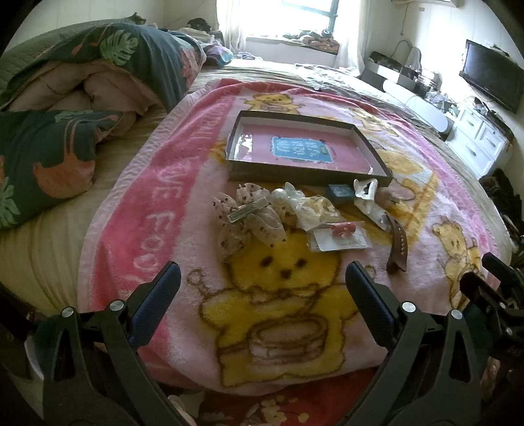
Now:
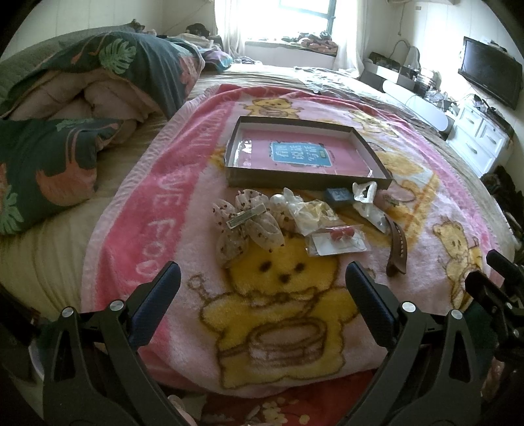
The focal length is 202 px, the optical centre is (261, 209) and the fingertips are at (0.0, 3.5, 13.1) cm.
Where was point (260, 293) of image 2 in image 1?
[261, 289]
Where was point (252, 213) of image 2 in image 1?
[253, 207]
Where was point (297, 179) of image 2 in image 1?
[299, 174]
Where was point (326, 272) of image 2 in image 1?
[327, 268]
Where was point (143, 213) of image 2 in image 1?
[142, 206]
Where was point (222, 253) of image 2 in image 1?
[223, 247]
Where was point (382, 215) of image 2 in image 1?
[383, 212]
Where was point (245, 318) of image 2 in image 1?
[246, 314]
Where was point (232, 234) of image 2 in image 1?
[234, 228]
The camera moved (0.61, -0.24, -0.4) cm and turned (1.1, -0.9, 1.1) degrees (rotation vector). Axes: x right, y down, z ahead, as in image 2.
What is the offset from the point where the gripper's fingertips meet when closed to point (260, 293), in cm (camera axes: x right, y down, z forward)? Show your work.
In image 1: (261, 289)
Lens distortion: small
Without the rotation = (261, 289) rotated by (-1.1, 0.9, -1.1) degrees = (266, 293)
Disparity in x = 266 - 260 = 6 px, too small to triangulate
Depth by eye ≈ 20.3 cm
Right of the camera ≈ -0.1 cm
Down from the camera ≈ 9.0 cm
From the fingertips = (right, down, depth) - fingertips = (-0.1, 9.0, 20.3) - (0.0, 3.5, 13.1) = (-0.1, 5.5, 7.2) cm
Between the fingers? no
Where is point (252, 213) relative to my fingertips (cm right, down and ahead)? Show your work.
In image 1: (253, 207)
Lens distortion: small
Without the rotation = (253, 207) rotated by (-1.1, 0.9, -1.1) degrees = (256, 211)
Disparity in x = 256 - 252 = 4 px, too small to triangulate
Depth by eye ≈ 22.9 cm
Right of the camera = (x - centre x) × depth / focal length = (252 - 261) × 22.9 / 202 = -1.0 cm
Down from the camera = (y - centre y) × depth / focal length = (213 - 209) × 22.9 / 202 = 0.5 cm
From the fingertips = (right, down, depth) - fingertips = (-1.0, 0.5, 22.9) - (0.0, 3.5, 13.1) = (-1.0, -3.0, 9.8) cm
Between the fingers? no
